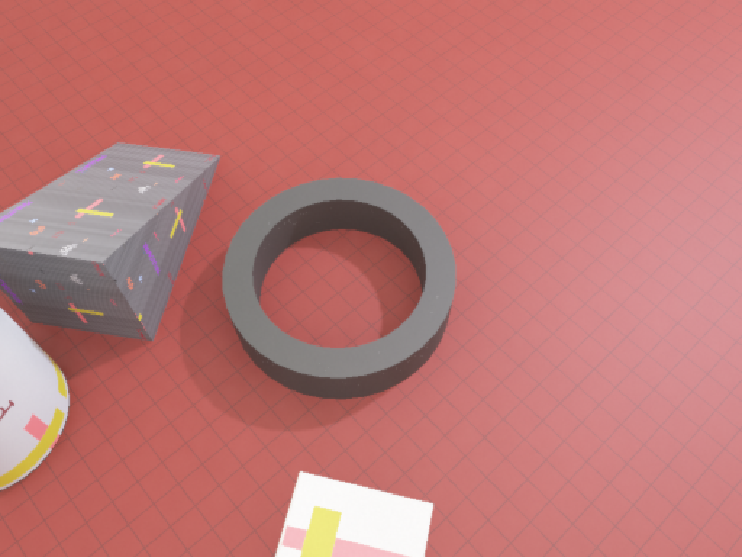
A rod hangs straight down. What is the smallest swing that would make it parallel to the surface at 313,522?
roughly 90°
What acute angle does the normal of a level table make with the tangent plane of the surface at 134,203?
roughly 59°
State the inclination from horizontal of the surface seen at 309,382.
roughly 89°
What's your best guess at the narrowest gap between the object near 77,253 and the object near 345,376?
roughly 3 centimeters
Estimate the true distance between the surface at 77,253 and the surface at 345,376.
roughly 11 centimeters
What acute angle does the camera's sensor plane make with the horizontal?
roughly 31°
